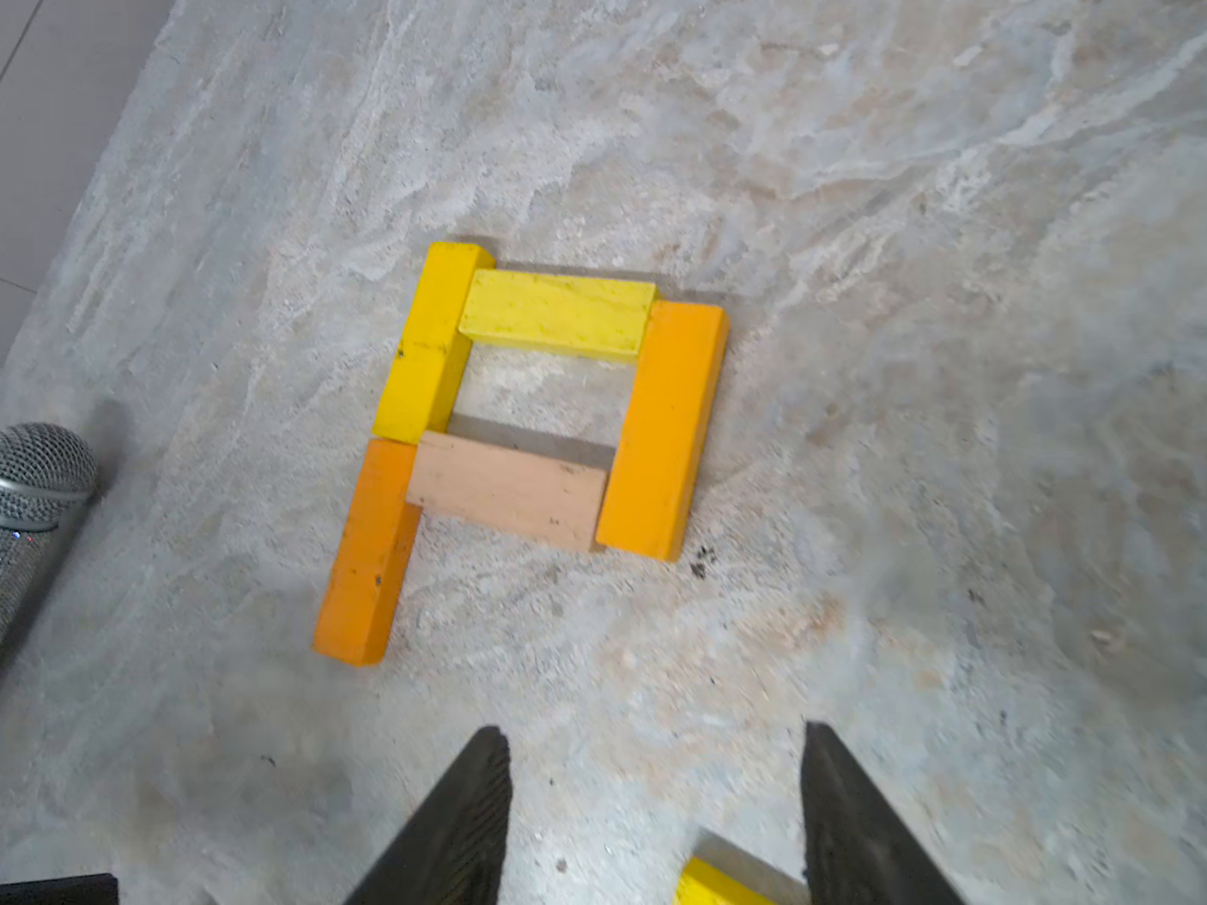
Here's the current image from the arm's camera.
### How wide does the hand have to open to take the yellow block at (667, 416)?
It measures about 0.032 m.

